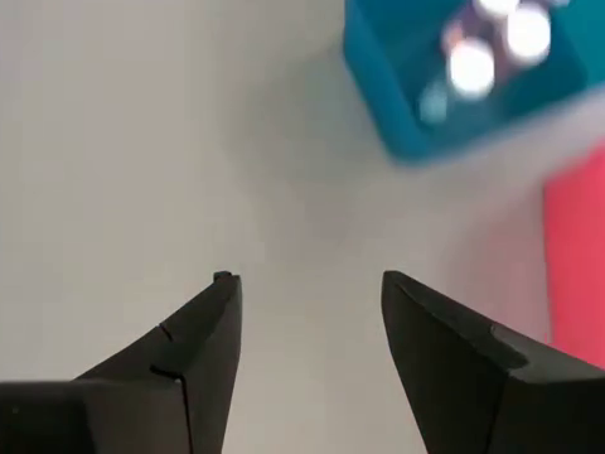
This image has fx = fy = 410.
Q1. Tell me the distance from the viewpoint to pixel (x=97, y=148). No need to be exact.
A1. 272mm

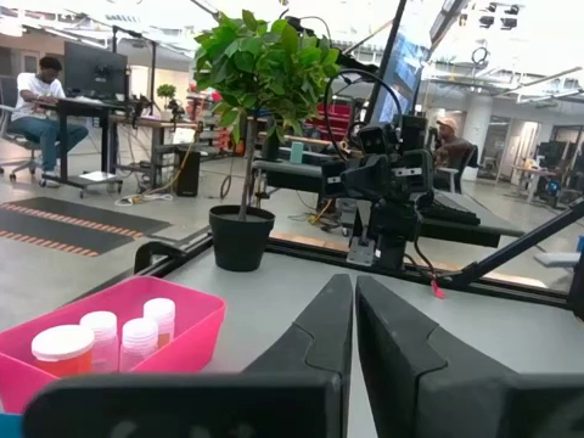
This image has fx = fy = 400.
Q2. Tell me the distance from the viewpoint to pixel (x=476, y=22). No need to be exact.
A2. 3186mm

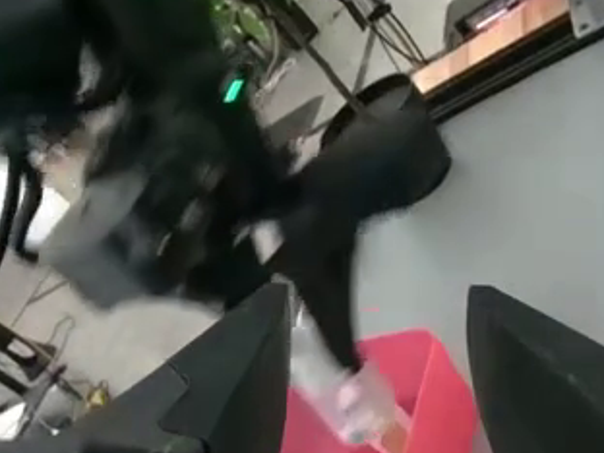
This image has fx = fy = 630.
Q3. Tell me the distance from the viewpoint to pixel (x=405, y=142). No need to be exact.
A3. 221mm

